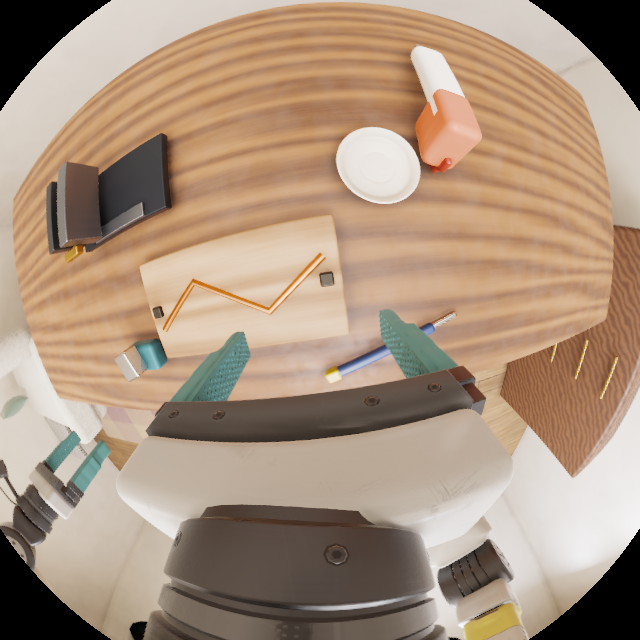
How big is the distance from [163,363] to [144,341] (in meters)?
0.053

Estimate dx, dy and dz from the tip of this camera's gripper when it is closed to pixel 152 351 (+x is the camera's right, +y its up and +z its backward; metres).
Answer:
(-0.269, -0.040, -0.121)

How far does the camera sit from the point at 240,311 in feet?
0.973

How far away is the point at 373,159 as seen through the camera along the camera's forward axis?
0.244m

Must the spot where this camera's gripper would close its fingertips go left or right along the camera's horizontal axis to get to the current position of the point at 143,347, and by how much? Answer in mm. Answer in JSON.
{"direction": "left", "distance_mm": 287}

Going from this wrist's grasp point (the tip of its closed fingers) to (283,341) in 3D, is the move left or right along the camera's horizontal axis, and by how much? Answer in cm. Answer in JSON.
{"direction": "left", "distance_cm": 4.4}

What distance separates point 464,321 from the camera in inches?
12.85

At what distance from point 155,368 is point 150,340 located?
0.048 metres

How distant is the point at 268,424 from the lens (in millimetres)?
62

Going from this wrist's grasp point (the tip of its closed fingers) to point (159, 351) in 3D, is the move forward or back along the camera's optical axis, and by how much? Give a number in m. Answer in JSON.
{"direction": "forward", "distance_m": 0.137}

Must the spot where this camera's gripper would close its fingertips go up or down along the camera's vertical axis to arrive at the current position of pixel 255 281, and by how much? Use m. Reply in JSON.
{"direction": "up", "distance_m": 0.061}

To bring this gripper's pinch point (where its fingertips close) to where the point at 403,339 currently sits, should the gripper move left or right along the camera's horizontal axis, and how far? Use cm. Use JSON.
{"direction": "right", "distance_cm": 5.4}

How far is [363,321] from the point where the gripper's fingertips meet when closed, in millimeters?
156

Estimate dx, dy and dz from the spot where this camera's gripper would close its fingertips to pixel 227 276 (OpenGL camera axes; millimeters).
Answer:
(-115, 69, -96)

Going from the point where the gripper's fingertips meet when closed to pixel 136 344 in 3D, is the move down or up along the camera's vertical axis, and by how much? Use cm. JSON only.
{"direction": "down", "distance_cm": 3.1}

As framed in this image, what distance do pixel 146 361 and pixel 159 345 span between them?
0.124 ft

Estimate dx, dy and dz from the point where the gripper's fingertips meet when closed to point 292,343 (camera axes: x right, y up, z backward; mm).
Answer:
(-34, -23, -150)

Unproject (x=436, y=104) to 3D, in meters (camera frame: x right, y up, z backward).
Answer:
(0.132, 0.244, -0.154)

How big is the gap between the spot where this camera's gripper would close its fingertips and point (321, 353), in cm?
16.0

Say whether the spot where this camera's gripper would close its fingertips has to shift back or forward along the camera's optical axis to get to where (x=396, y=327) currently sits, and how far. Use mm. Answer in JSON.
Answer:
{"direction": "back", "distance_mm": 44}
